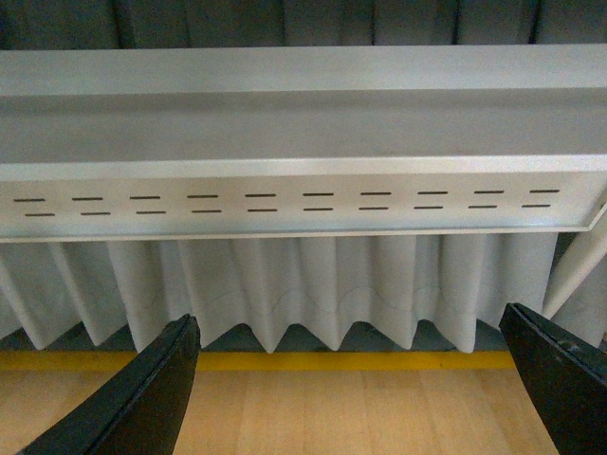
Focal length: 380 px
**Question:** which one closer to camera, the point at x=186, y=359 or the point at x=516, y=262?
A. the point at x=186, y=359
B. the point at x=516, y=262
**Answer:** A

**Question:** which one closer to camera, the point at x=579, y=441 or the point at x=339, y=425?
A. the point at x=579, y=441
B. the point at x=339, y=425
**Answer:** A

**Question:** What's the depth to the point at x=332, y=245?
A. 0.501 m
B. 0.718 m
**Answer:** B

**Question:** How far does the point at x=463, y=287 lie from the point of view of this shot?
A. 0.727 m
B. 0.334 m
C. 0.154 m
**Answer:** A

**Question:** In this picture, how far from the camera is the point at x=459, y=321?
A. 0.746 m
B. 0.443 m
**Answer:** A

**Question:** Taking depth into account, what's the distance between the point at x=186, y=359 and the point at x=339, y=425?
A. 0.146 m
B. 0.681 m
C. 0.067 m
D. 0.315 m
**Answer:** B

